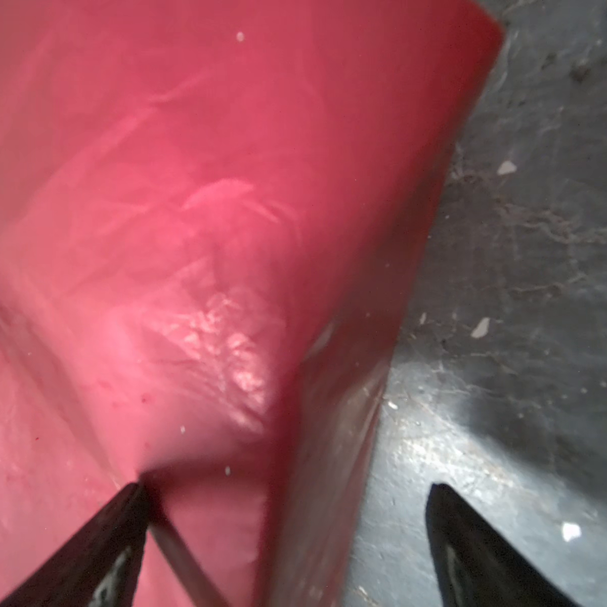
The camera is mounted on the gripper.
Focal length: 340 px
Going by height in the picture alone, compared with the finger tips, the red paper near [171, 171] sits higher.
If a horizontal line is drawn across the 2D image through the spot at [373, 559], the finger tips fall above it.
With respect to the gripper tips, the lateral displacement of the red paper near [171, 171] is 0.020 m left.
